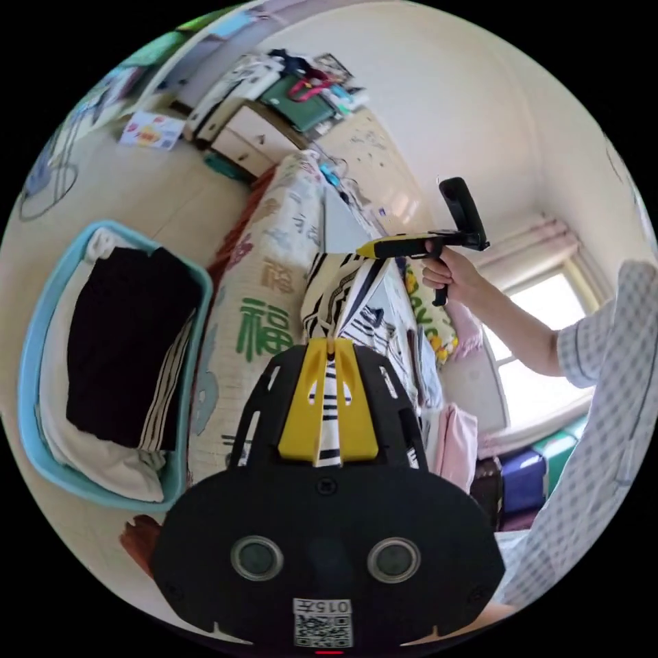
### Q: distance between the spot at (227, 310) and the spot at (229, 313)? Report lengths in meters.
0.010

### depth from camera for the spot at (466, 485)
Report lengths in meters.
0.642

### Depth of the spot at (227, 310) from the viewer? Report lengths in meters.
0.334

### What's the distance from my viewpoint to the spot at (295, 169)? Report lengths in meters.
0.876

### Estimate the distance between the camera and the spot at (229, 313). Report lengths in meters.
0.331

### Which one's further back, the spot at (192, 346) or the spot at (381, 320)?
spot at (381, 320)

